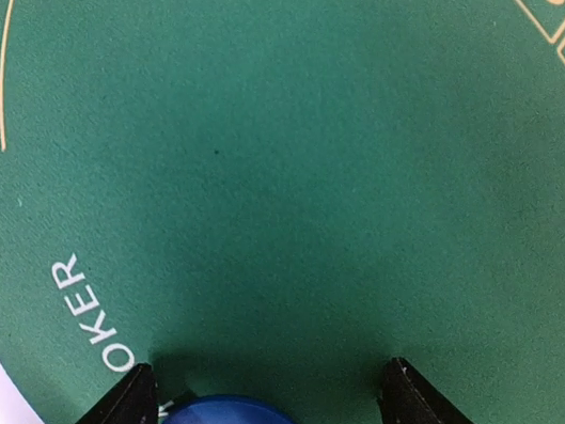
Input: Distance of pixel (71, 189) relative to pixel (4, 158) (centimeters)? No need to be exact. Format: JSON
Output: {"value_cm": 3}
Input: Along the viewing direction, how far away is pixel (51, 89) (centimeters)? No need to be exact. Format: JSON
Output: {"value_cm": 9}
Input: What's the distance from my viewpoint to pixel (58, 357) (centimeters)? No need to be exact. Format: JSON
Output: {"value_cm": 9}
